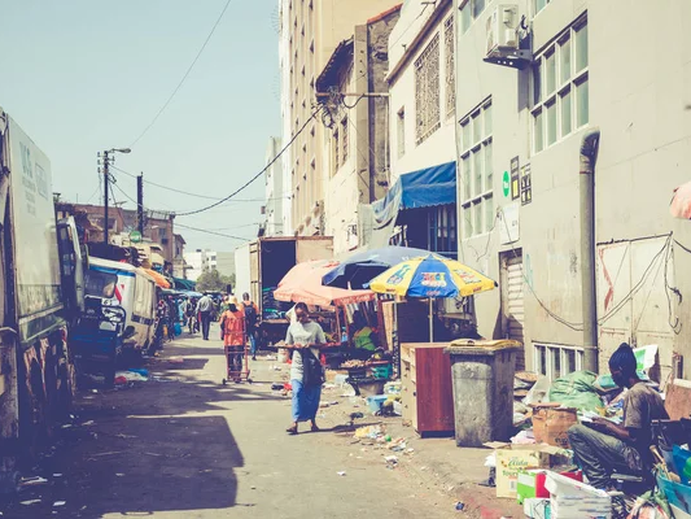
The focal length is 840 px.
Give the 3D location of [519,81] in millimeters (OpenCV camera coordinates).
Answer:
(2655, -2724, 12890)

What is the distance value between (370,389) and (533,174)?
488 centimetres

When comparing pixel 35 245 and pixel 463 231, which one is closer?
pixel 35 245

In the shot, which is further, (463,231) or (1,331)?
(463,231)

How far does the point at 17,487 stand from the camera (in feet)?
25.2

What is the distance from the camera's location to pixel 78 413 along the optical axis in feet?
42.9

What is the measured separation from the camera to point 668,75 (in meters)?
8.27

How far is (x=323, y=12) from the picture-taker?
3396cm

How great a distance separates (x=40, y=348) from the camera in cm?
994

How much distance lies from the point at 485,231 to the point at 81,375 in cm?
849

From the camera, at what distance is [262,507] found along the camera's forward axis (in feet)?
23.7

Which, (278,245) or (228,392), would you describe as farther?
(278,245)

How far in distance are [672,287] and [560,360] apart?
3583 mm

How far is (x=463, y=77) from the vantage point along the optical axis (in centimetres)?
1587

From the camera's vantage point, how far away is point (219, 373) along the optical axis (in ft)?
66.6

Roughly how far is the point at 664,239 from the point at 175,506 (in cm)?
534

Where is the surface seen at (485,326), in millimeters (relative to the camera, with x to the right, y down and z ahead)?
(2489, 1187, 14990)

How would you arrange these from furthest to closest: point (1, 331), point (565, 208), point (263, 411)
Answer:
1. point (263, 411)
2. point (565, 208)
3. point (1, 331)

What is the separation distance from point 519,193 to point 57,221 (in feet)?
23.2

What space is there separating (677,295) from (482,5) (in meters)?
8.04

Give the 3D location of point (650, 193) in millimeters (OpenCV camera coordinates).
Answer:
(3170, -681, 8783)

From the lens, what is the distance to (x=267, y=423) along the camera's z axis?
12.3 meters

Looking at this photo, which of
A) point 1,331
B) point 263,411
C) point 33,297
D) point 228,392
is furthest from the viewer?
point 228,392
